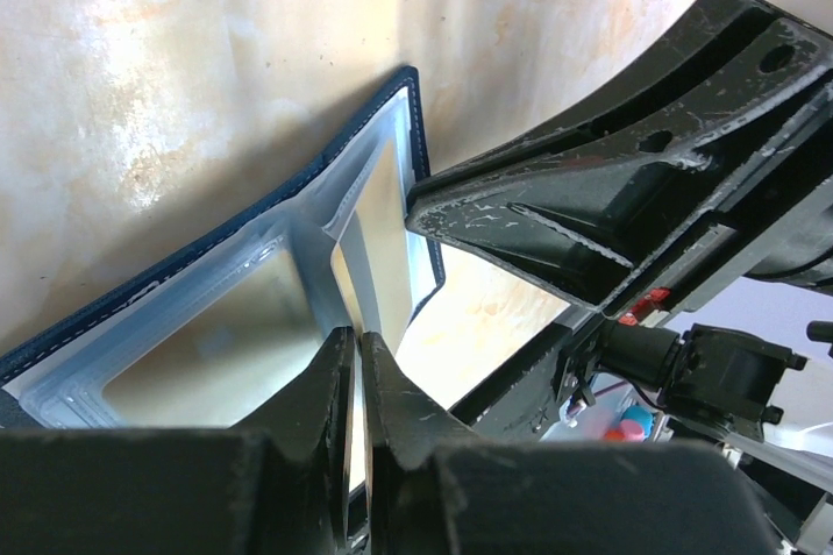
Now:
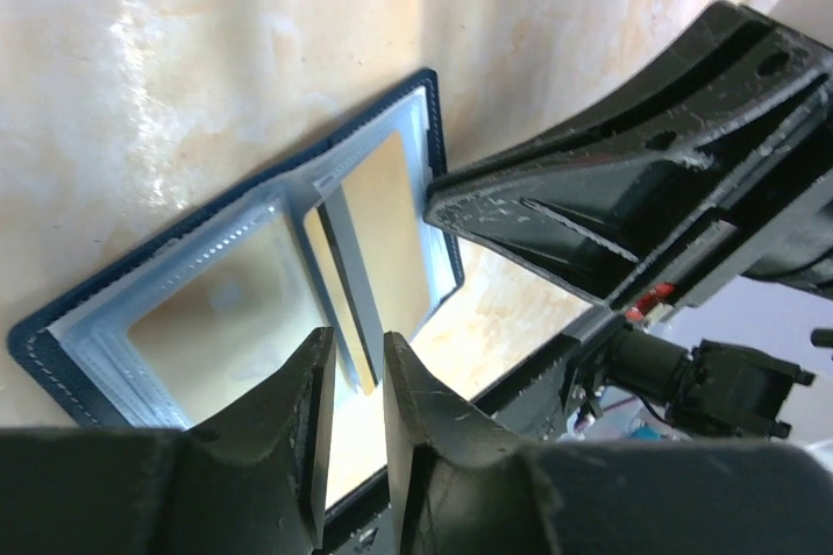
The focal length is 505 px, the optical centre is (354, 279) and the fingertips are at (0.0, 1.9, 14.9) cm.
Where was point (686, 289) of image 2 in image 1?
[683, 295]
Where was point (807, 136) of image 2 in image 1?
[812, 135]
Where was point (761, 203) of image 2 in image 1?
[761, 203]
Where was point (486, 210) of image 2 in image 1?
[472, 216]
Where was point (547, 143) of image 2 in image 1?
[535, 143]
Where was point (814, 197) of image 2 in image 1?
[818, 199]
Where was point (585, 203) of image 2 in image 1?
[576, 206]
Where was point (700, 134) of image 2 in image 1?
[698, 135]
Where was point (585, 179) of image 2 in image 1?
[576, 182]
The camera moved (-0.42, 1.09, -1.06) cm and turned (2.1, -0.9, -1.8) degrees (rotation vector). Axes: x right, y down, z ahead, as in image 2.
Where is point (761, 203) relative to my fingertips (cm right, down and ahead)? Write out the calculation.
In image 1: (761, 203)
Lens distortion: small
Without the rotation = (761, 203) rotated by (-2.1, 0.9, 1.8) degrees = (774, 234)
Parallax in y = 234 - 203 = 31 px
Pixels from centre = 234 - 279 = -45 px
Depth = (focal length * move down - pixels from centre * move ahead) / parallax = (505 * 1.09 - (-45) * (-1.06)) / 31 = (550.45 - 47.7) / 31 = 502.75 / 31 = 16.2 cm
Right of the camera: about 13.3 cm
Down from the camera: about -2.5 cm
From the fingertips = (right, down, depth) - fingertips = (13.3, -2.5, 16.2) - (0.0, 1.9, 14.9) = (13.3, -4.4, 1.3) cm
Would the fingertips close on that exact spot? no
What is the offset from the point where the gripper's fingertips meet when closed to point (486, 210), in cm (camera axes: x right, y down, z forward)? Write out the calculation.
In image 1: (472, 216)
Lens distortion: small
Without the rotation = (472, 216) rotated by (-2.1, 0.9, 1.8) degrees = (482, 238)
Parallax in y = 238 - 210 = 28 px
Pixels from centre = 238 - 279 = -41 px
Depth = (focal length * move down - pixels from centre * move ahead) / parallax = (505 * 1.09 - (-41) * (-1.06)) / 28 = (550.45 - 43.46) / 28 = 506.99 / 28 = 18.1 cm
Right of the camera = (x - centre x) * depth / focal length = (486 - 354) * 18.1 / 505 = 4.7 cm
Down from the camera = (y - centre y) * depth / focal length = (210 - 279) * 18.1 / 505 = -2.5 cm
From the fingertips = (right, down, depth) - fingertips = (4.7, -2.5, 18.1) - (0.0, 1.9, 14.9) = (4.7, -4.4, 3.2) cm
Would the fingertips close on that exact spot? no
